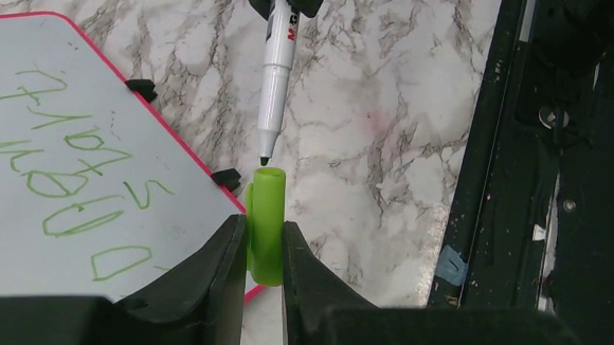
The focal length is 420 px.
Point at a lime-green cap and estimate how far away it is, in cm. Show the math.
Pixel: (267, 191)
Opposite edges: (263, 283), (266, 168)
Apparent span = √((266 - 263)² + (283 - 168)²) = 115 px
Real span ≈ 4.1 cm
Depth = focal length × real span / apparent span = 420 × 4.1 / 115 = 15.0 cm
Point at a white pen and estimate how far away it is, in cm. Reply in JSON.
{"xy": [283, 17], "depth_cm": 13.0}
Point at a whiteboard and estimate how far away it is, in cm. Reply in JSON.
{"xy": [69, 194], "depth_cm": 34.1}
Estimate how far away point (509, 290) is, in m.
0.378
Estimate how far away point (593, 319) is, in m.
0.362
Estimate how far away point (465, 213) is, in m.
0.411
